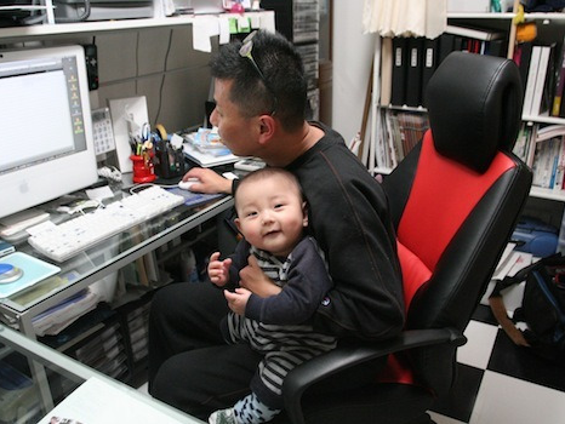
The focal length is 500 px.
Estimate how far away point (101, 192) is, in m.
1.765
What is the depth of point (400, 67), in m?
2.770
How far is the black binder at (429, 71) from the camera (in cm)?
265.0
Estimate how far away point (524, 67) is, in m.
2.398
